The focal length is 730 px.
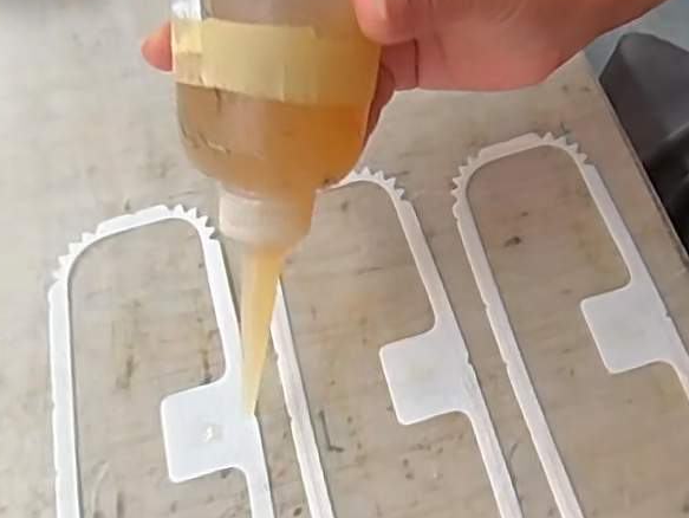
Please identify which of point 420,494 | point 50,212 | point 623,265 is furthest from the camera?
point 50,212

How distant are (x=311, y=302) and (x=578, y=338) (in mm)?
106

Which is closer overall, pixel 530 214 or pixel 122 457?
pixel 122 457

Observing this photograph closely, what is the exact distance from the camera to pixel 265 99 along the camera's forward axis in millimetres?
205

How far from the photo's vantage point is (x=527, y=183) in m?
0.313

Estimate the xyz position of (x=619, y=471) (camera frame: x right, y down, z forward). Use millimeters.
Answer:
(99, 76, 256)

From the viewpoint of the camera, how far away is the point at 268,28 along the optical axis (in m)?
0.198

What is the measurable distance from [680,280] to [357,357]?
0.438ft

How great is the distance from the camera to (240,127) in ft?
0.686

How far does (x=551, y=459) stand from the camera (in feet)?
0.852

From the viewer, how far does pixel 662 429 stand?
260 millimetres

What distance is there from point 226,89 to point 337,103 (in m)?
0.031

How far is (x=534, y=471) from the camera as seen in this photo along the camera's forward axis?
0.849ft

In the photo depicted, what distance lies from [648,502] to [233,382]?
15.6 cm

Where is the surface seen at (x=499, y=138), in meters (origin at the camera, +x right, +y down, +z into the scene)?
(0.071, -0.055, 0.323)

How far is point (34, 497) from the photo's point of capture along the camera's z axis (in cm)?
27.4

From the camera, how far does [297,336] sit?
0.291 metres

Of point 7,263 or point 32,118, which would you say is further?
point 32,118

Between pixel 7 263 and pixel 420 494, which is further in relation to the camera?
pixel 7 263

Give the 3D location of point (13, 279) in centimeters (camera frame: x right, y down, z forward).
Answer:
(-12.8, 0.7, 31.3)

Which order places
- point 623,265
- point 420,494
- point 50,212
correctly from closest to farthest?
point 420,494
point 623,265
point 50,212

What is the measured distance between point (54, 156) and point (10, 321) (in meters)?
0.076

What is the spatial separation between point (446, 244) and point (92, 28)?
0.206m
